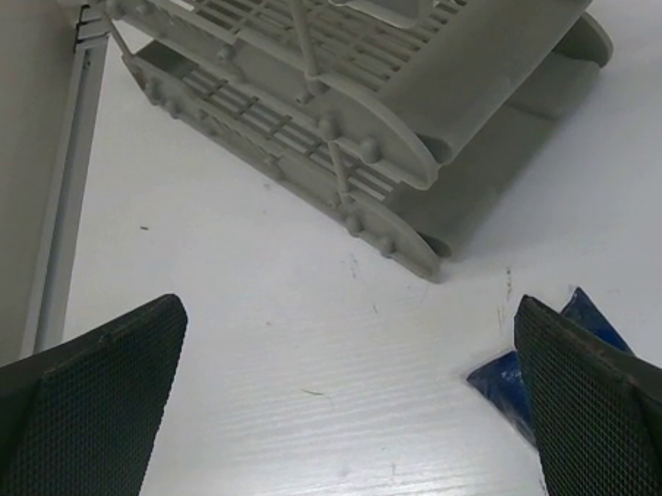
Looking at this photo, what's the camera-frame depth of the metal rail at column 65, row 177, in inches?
I'd estimate 20.8 inches.
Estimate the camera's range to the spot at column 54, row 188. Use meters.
I'd say 0.529 meters.
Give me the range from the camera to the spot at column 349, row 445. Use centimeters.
It's roughly 34.4 centimeters from the lens.
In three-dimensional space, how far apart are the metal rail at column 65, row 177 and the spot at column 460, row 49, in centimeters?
Looks like 37.7 centimeters.
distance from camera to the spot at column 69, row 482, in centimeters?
Around 9.7 centimeters.
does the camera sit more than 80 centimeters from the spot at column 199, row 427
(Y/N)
N
